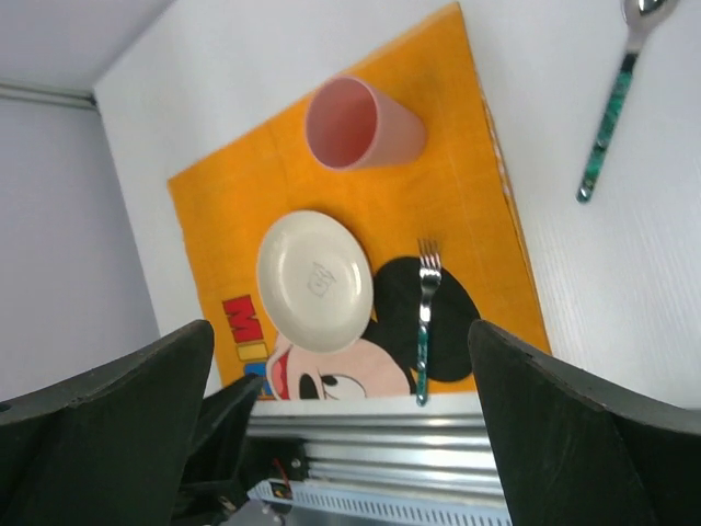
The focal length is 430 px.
Input: Along the camera's left-right direction, which way would the spoon near (641,22) have to move to get closer to the fork near (429,254): right or left?
Options: left | right
Output: left
Input: If the arm must stay on the far side of the spoon near (641,22) from the fork near (429,254), which side of the spoon near (641,22) should it be on, right or left?
Options: right | left
Output: right
Input: Reading the photo as a north-up map, which of the cup near (356,128) or the fork near (429,254) would you reach first when walking in from its northern edge?
Options: the cup | the fork
Output: the cup
